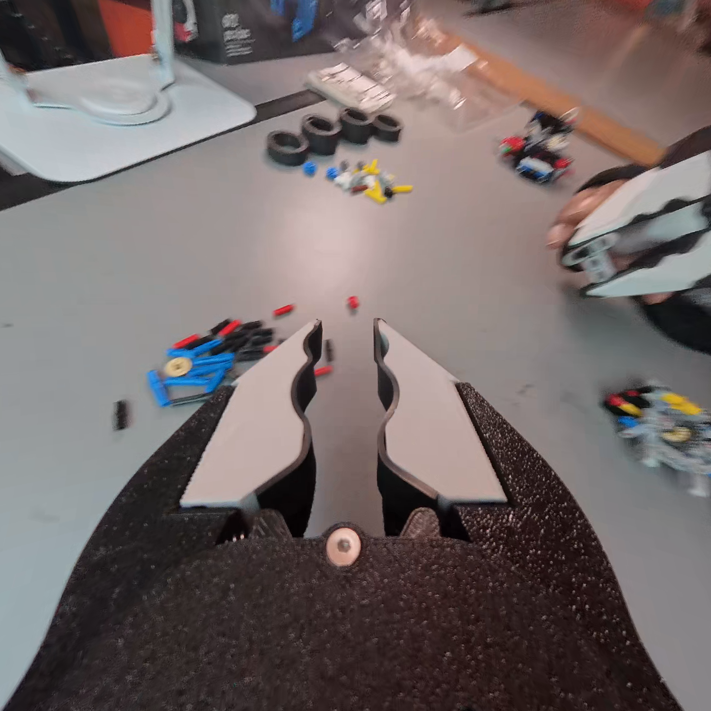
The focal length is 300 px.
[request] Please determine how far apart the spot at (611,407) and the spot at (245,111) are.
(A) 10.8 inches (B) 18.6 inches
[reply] B
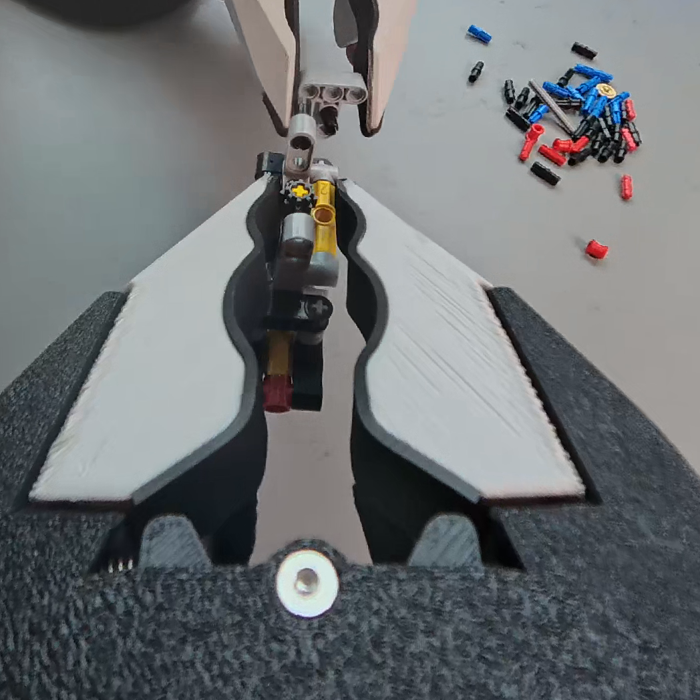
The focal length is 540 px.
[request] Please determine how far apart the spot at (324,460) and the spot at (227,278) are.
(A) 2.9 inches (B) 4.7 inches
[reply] B
